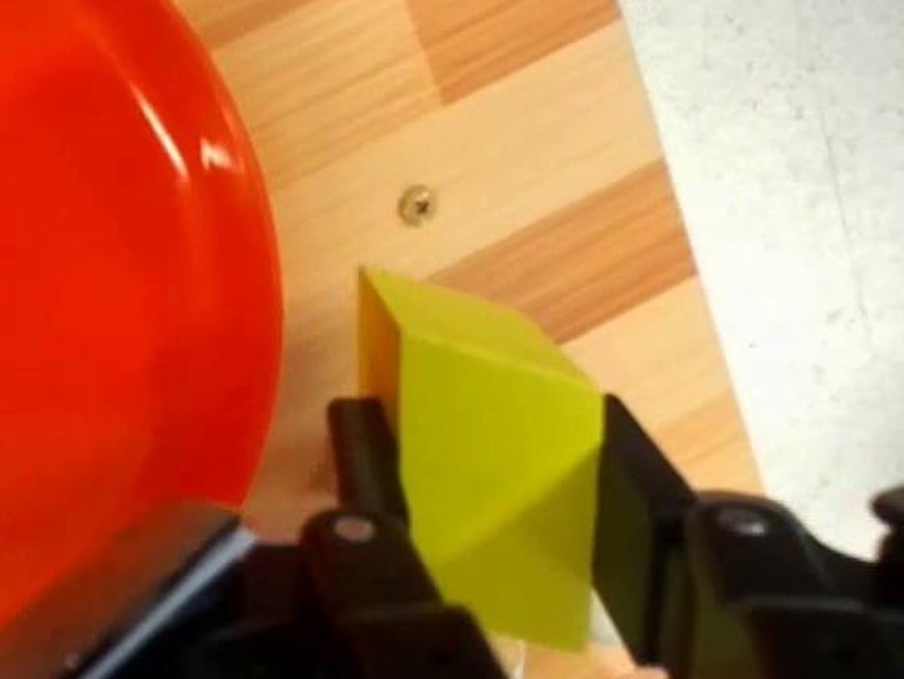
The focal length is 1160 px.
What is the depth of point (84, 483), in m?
0.242
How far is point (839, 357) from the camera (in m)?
1.002
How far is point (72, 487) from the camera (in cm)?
24.2
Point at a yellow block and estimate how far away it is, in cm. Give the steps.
Position in the image: (495, 408)
Endpoints: (400, 459), (597, 459)
Size in pixels = 597 − 400 = 197 px
Physical size ≈ 2.7 cm
Depth = focal length × physical size / size in pixels = 1160 × 2.7 / 197 = 15.9 cm
